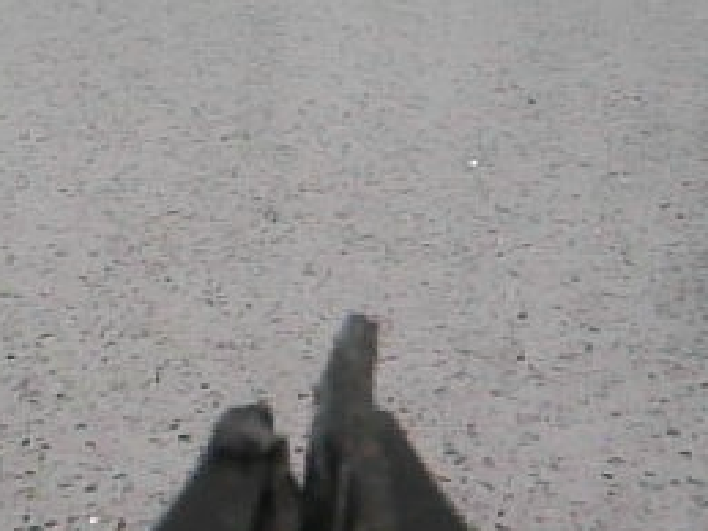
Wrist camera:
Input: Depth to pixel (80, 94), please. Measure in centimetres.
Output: 47.0
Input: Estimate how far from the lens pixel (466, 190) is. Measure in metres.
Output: 0.392
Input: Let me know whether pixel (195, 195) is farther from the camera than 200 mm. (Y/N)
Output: Y
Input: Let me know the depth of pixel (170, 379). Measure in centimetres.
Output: 29.8
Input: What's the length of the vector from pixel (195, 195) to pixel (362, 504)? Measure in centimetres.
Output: 30.0
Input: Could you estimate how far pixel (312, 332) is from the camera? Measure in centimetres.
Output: 31.7
